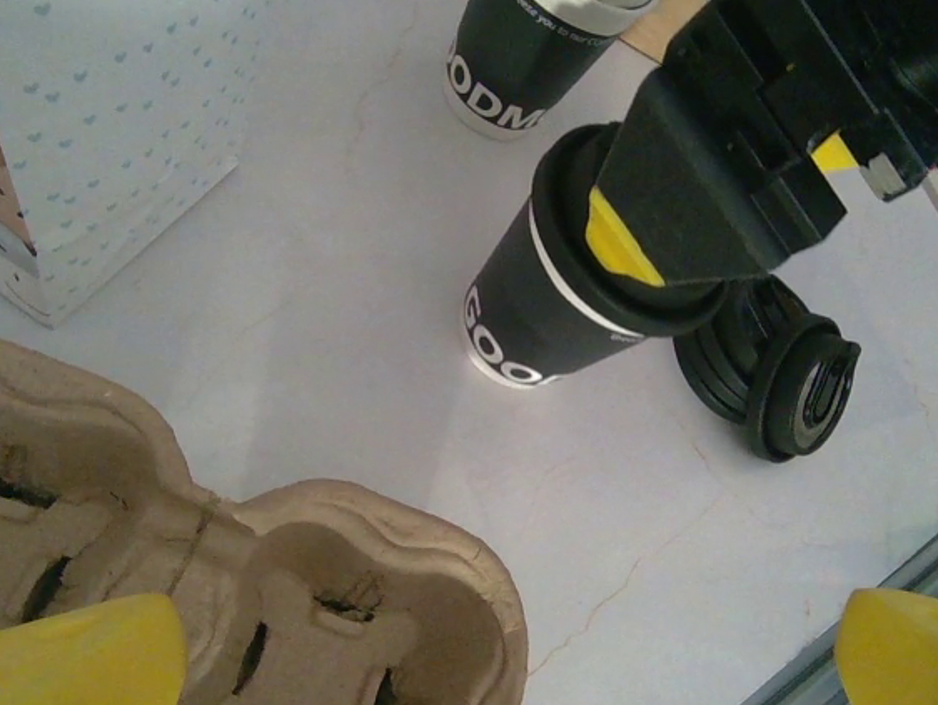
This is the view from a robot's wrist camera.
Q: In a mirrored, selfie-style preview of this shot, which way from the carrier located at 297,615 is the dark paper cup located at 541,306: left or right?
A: left
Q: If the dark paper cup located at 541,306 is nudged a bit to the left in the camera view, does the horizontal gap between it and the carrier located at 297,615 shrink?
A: yes
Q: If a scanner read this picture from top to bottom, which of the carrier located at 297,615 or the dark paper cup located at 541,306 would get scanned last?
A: the carrier
